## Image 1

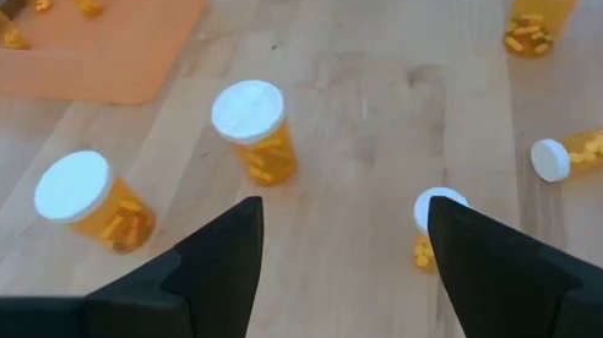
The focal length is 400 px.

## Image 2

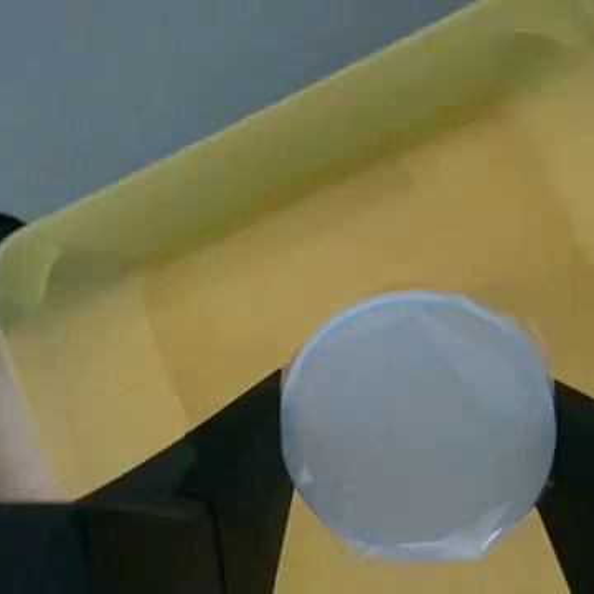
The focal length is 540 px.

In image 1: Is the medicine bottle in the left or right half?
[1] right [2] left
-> [2] left
